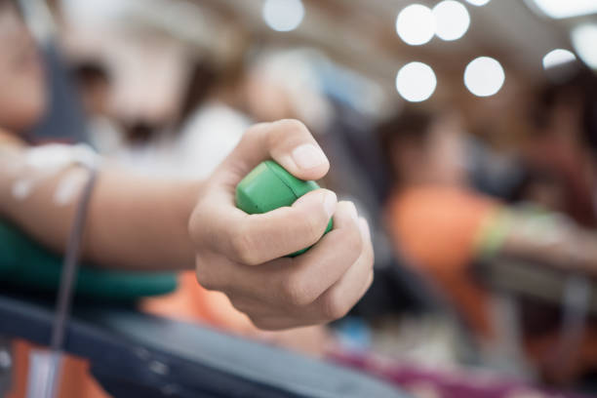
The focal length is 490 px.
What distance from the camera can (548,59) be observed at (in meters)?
0.52

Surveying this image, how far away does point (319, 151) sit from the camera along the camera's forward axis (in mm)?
201

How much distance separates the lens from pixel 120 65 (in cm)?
314

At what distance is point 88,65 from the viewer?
73.5 inches

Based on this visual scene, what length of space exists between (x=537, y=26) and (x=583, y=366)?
2.18ft

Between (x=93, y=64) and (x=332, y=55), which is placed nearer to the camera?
(x=93, y=64)

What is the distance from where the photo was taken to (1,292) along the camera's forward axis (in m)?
0.35

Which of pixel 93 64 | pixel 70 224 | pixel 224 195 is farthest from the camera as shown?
pixel 93 64

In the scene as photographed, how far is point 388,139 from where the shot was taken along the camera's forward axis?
1.27m

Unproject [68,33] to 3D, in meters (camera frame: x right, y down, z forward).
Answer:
(-1.25, -0.90, 2.68)

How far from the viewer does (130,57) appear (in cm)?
320

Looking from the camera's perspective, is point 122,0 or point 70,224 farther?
point 122,0

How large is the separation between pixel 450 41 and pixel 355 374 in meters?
0.27

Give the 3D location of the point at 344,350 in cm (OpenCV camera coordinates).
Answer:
(7, 22, 71)

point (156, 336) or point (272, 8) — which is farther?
point (272, 8)

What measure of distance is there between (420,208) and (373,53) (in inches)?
42.7

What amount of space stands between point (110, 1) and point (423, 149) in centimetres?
245

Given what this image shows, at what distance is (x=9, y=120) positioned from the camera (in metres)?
0.42

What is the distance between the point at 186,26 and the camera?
10.1ft

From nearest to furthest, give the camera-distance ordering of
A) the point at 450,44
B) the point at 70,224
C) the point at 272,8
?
the point at 70,224, the point at 450,44, the point at 272,8

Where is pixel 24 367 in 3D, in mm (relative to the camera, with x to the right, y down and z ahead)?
(-161, 99, 291)

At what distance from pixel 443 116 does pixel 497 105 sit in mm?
1205

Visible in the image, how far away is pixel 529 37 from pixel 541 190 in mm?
884
